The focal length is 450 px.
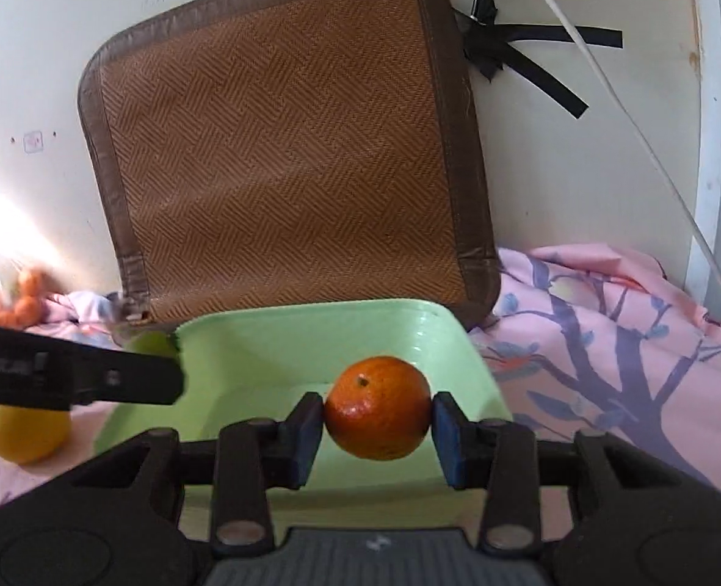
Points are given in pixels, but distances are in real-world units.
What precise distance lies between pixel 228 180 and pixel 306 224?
85 mm

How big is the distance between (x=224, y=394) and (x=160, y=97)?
293 mm

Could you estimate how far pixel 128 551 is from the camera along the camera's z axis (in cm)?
4.9

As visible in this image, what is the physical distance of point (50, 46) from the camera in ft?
1.229

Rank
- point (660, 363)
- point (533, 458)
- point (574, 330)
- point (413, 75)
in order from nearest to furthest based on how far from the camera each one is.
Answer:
1. point (533, 458)
2. point (660, 363)
3. point (574, 330)
4. point (413, 75)

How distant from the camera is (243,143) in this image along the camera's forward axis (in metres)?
0.396

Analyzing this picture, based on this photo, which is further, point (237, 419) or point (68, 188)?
point (68, 188)

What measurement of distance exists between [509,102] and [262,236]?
0.870 feet

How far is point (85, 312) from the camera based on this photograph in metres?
0.442

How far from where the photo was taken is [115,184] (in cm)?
42.2

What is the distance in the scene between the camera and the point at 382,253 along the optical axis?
0.422 meters

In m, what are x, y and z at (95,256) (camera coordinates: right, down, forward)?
(-0.309, -0.042, 0.466)

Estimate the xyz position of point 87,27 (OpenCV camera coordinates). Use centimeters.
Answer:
(-29.9, -28.8, 36.8)

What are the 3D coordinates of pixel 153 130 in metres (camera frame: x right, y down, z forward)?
(-0.205, -0.160, 0.397)

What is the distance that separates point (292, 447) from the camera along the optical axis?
0.315ft

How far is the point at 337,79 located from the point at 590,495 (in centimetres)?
37.9

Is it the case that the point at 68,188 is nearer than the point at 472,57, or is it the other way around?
the point at 472,57

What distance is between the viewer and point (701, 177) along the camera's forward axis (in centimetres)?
37.7

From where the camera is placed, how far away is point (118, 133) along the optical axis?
39.9cm

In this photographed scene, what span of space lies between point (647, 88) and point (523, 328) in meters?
0.283

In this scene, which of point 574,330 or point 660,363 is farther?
point 574,330

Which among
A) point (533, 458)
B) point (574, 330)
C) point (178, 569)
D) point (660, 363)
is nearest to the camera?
point (178, 569)

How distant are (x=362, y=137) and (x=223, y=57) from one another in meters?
0.152
